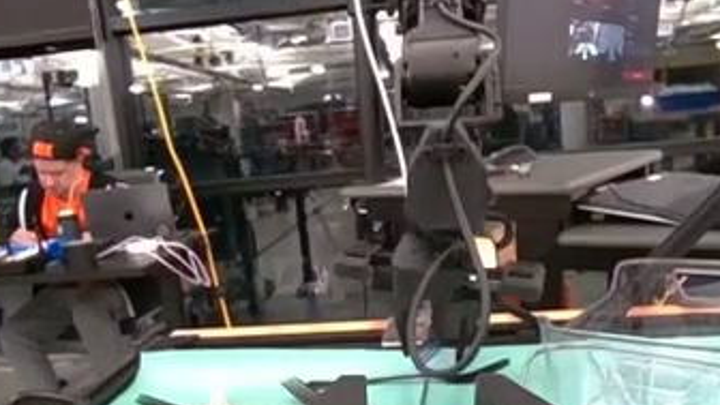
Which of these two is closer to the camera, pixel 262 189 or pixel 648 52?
pixel 648 52

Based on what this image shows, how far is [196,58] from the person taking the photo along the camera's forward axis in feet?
11.527

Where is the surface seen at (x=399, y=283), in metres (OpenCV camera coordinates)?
(0.031, 0.065, 0.546)

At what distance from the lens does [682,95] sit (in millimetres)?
3365

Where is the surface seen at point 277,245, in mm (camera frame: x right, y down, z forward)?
(-430, 228, 3604)

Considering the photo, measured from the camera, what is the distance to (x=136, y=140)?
10.459ft

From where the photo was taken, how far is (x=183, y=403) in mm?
680

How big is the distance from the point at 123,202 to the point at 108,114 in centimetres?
86.0

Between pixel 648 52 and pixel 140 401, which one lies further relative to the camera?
pixel 648 52

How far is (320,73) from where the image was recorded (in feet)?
11.652

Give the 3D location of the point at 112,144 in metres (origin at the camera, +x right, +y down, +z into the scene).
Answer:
(-1.114, -0.255, 3.153)

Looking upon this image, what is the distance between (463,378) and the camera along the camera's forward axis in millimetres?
676

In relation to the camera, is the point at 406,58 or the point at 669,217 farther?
the point at 669,217

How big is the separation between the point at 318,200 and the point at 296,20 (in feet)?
2.902

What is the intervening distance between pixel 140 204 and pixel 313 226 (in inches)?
50.78

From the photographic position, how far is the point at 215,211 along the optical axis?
353.6 centimetres

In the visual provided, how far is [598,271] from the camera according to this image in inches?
42.55

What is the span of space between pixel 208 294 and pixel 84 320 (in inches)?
19.48

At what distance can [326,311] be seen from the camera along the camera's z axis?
3.306 meters

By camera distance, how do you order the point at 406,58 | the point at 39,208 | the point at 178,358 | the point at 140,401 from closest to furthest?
1. the point at 406,58
2. the point at 140,401
3. the point at 178,358
4. the point at 39,208

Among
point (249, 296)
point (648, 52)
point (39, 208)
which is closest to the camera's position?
point (648, 52)

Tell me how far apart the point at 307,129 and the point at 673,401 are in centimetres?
320.4

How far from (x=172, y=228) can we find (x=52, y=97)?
1354mm
